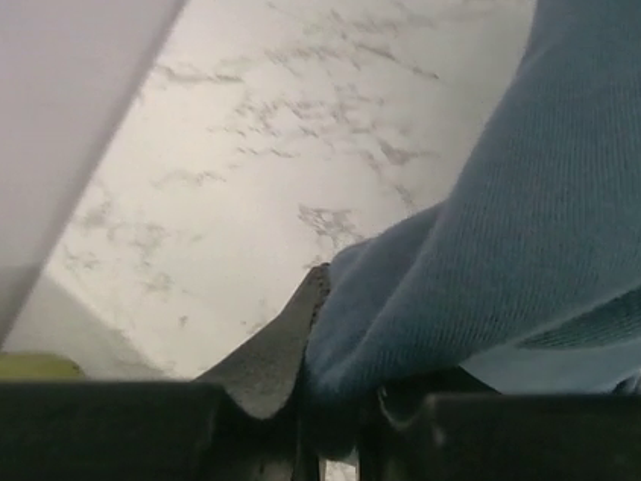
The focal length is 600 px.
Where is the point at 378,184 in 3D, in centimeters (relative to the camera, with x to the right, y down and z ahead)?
(4.9, -4.7, 49.6)

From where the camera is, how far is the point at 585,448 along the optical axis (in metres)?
0.032

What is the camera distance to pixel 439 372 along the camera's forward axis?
3.29 inches

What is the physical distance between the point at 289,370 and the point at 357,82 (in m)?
0.456

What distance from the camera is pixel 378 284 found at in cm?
10.9

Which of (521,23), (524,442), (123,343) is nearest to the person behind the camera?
(524,442)

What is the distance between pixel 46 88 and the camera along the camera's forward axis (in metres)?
0.519

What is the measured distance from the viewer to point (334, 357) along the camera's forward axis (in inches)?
3.54

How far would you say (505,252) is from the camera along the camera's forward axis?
0.088m

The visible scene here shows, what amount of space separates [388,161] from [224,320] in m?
0.202

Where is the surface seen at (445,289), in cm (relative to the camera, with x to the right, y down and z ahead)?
(1.8, 0.7, 8.7)

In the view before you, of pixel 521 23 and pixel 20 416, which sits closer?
pixel 20 416

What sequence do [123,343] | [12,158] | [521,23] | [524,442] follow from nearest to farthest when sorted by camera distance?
1. [524,442]
2. [521,23]
3. [12,158]
4. [123,343]

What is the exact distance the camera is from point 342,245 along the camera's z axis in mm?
503

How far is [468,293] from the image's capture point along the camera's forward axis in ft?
0.281

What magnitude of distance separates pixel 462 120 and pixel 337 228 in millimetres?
136

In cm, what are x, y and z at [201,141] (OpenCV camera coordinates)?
(-11.2, -9.4, 56.5)

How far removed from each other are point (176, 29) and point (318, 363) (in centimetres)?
56.8

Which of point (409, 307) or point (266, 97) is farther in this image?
point (266, 97)

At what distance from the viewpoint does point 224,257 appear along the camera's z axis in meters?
0.545

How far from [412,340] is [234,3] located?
0.546 meters

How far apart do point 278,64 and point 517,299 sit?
49.1cm

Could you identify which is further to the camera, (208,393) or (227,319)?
(227,319)
